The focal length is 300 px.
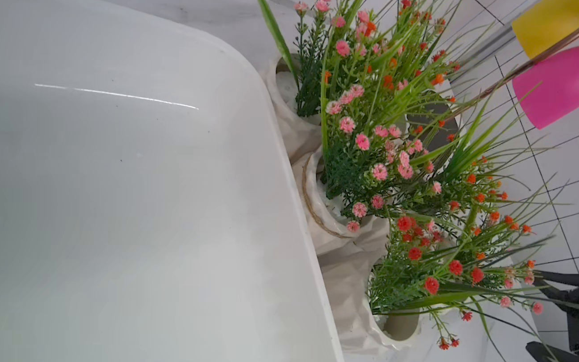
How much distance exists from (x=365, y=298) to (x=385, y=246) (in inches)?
1.71

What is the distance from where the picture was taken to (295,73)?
0.870ft

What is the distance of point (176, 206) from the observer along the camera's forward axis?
0.834ft

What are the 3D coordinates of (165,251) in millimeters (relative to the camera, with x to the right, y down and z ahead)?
(-94, 52, 238)

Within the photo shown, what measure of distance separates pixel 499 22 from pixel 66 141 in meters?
0.791

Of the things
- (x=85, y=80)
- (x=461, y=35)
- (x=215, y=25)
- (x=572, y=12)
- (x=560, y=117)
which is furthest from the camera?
(x=461, y=35)

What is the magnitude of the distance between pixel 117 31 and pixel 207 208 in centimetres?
13.1

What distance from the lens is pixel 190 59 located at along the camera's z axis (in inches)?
9.99

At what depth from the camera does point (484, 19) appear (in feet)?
2.028

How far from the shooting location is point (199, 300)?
0.777 ft

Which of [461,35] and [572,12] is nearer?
[572,12]

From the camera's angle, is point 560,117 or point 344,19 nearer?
point 344,19

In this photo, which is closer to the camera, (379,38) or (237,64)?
(379,38)

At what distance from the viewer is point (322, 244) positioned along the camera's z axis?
0.854ft

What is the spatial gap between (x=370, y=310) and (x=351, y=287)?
0.079 feet

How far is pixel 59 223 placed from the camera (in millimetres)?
211

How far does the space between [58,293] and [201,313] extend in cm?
8.9

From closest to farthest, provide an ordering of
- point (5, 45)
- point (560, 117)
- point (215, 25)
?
point (5, 45) → point (215, 25) → point (560, 117)

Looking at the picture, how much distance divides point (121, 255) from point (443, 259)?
0.229 m

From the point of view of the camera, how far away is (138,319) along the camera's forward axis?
21.2 cm

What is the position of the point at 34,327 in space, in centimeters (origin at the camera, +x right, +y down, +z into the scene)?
(-14.9, 8.2, 18.5)

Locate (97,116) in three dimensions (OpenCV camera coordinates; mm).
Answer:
(-142, -44, 247)

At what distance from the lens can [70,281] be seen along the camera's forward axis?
0.664 ft
